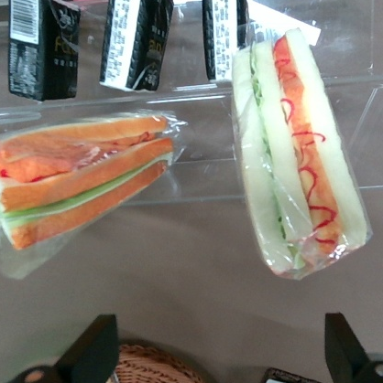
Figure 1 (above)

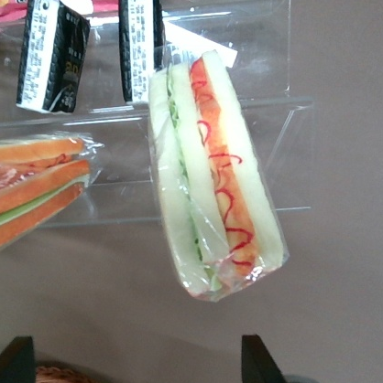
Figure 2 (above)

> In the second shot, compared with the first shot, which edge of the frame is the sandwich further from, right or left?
right
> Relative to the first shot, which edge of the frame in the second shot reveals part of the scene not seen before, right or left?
right
